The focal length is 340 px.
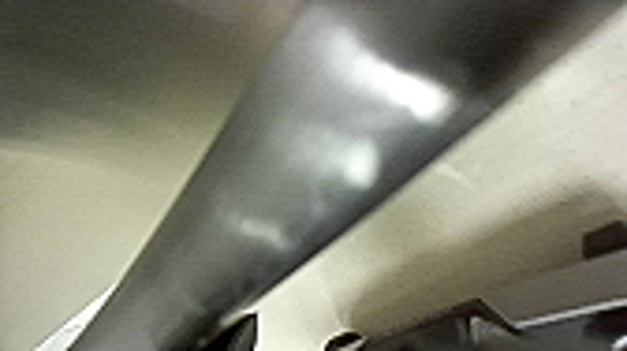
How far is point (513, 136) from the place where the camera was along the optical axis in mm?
599

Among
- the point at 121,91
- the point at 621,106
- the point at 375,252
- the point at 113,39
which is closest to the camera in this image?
the point at 113,39

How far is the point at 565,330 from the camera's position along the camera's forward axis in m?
0.364

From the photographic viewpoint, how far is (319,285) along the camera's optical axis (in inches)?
36.04

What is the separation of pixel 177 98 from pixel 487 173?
0.621 meters

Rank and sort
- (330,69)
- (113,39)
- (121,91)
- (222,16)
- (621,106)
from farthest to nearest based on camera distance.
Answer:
(621,106) > (121,91) > (113,39) > (222,16) > (330,69)

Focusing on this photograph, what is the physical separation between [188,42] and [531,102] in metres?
0.622

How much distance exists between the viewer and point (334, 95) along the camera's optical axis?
6.8 cm

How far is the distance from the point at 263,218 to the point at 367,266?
2.524 feet

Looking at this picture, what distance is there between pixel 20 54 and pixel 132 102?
2.16 inches

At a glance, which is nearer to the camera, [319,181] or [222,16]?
[319,181]

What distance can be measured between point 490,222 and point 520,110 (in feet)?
0.687

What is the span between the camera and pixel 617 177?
52.0 cm

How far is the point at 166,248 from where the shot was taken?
0.102 metres

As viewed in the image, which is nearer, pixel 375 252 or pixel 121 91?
pixel 121 91

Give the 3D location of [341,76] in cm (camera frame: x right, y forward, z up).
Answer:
(0.6, 6.7, 2.0)

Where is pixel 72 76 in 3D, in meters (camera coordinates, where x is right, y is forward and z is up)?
(-0.113, 0.158, 0.047)

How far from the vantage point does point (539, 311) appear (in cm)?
39.1

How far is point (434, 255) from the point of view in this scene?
70.5 centimetres

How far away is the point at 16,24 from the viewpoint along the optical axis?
12.6 centimetres

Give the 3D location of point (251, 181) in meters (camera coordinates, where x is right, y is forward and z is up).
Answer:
(-0.015, 0.081, -0.001)

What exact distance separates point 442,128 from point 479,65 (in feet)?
0.048

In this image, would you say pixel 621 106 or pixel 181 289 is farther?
pixel 621 106
